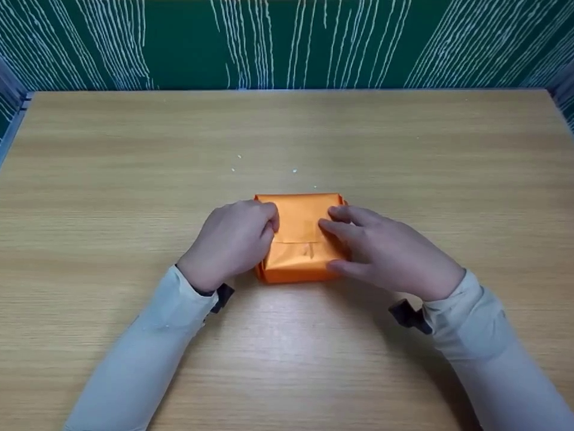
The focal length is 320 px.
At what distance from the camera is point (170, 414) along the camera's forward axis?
1.302 ft

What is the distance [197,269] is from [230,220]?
2.76 inches

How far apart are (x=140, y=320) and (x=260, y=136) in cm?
41.4

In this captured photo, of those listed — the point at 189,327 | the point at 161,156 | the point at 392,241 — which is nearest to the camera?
the point at 189,327

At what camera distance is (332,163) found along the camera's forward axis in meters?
0.606

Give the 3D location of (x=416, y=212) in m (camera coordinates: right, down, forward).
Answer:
(0.218, -0.004, 0.570)

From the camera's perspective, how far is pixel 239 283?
19.21 inches

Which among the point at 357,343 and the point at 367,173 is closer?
the point at 357,343

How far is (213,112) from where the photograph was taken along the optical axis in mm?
638

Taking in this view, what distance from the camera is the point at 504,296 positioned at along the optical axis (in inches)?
20.58

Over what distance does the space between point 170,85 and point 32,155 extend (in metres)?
0.942

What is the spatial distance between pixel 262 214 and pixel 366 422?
30.0 centimetres

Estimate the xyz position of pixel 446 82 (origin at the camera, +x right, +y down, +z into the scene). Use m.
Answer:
(0.343, -0.289, 0.741)

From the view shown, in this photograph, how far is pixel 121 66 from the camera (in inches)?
25.06

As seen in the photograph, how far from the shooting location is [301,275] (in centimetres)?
44.4

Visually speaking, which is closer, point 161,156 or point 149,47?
point 161,156

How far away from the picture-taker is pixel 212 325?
45.6 cm

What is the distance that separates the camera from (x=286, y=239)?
1.495 feet

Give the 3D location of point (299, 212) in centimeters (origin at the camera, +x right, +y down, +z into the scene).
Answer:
(1.7, -0.5, 47.9)

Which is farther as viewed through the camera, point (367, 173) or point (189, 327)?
point (367, 173)

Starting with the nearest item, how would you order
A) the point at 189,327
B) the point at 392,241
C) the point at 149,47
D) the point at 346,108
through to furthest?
the point at 189,327, the point at 392,241, the point at 346,108, the point at 149,47

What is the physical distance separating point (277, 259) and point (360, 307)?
0.151 meters

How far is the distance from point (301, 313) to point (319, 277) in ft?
0.233
